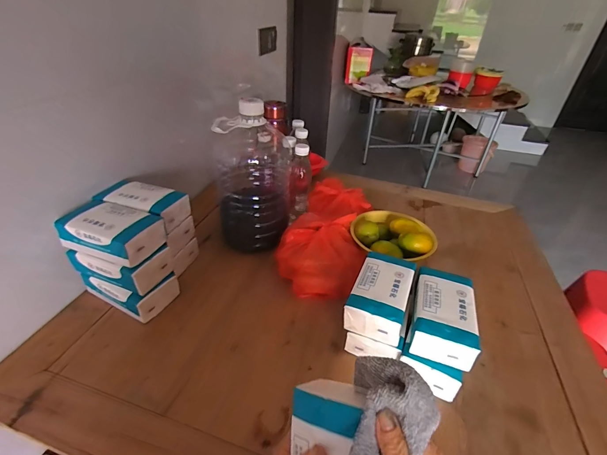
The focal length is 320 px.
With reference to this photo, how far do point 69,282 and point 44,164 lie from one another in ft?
0.74

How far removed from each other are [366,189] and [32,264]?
890 mm

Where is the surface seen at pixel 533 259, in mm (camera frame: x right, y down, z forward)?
(568, 78, 784)

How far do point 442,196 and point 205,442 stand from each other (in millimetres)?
906

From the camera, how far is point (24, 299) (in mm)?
563

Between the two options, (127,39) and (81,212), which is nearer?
(81,212)

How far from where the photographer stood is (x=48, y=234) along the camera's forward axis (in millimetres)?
557

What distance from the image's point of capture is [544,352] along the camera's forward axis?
1.880ft

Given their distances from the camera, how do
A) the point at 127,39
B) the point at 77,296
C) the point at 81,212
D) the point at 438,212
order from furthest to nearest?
the point at 438,212, the point at 127,39, the point at 77,296, the point at 81,212

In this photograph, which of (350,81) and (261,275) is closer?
(261,275)

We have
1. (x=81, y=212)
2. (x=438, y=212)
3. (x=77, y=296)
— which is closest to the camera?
(x=81, y=212)

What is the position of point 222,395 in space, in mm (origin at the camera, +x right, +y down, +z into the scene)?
(-124, 259, 490)

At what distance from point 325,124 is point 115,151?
6.599 ft

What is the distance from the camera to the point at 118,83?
0.68m

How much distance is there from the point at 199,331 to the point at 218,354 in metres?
0.06

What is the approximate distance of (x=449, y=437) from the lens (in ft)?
1.47

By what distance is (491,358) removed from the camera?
55.6 centimetres

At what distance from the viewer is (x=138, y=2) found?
0.73 metres

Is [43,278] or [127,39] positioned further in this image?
[127,39]

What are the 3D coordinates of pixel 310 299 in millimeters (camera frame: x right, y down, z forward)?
(14, 146, 643)

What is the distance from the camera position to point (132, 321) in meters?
0.59

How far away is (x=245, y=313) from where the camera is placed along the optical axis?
0.61 m

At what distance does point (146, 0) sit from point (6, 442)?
3.128 ft
